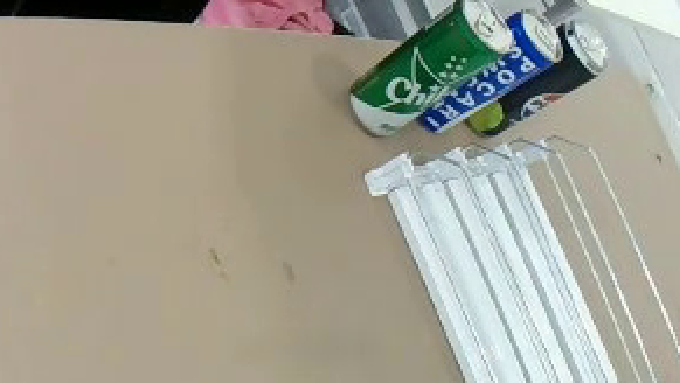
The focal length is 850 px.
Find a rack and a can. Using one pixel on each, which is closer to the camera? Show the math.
Rack: at (522, 239), depth ≈ 74.3 cm
Can: at (470, 38), depth ≈ 56.2 cm
Comparison: 56.2 < 74.3
Closer to the camera: can
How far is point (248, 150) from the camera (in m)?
0.56
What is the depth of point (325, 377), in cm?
53.7
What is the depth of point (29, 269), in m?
0.42
